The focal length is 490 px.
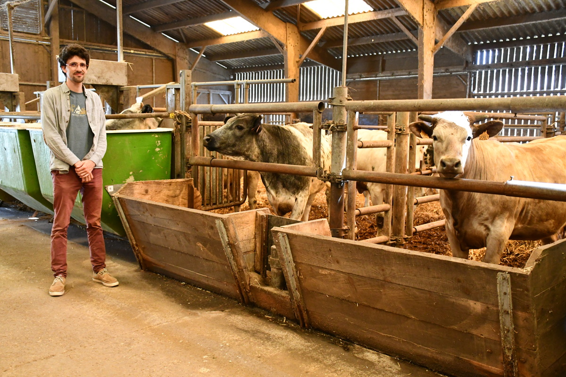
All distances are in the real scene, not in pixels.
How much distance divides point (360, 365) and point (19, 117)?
5.67 meters

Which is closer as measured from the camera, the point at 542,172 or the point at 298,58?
the point at 542,172

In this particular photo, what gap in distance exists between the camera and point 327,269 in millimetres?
2418

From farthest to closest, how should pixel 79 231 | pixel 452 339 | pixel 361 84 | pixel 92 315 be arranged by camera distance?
pixel 361 84 → pixel 79 231 → pixel 92 315 → pixel 452 339

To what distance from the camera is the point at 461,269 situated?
195cm

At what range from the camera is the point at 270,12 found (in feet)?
39.3

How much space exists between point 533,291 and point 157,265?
2689mm

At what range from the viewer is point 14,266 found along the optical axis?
13.1 ft

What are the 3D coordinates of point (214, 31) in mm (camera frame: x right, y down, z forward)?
(-2188, -5034, 15656)

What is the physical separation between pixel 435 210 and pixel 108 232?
14.7 ft

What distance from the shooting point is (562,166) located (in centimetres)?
362

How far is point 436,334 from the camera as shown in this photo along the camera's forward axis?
212cm

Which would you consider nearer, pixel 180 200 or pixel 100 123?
pixel 100 123

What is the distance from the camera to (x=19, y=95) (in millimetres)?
8898

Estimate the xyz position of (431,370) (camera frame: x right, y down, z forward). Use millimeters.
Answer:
(678, 829, 2223)

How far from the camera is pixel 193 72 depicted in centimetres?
1839

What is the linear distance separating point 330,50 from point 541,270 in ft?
47.0

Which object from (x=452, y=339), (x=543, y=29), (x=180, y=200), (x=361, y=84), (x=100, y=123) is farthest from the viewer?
(x=361, y=84)

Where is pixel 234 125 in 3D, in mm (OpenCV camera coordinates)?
(-433, -568, 4367)

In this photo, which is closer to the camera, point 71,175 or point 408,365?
point 408,365

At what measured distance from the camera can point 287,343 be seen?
2564mm

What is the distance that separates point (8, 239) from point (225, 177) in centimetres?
233

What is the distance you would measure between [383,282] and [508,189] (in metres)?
0.78
